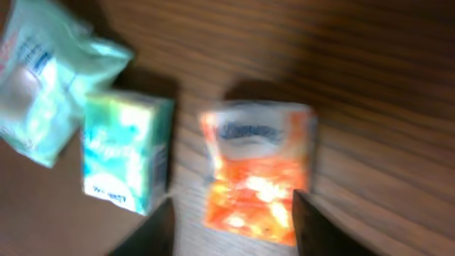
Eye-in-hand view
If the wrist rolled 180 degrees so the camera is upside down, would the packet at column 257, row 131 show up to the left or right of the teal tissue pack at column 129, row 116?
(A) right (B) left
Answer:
(B)
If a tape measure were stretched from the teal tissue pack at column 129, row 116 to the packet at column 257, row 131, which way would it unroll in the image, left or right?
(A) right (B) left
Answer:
(A)
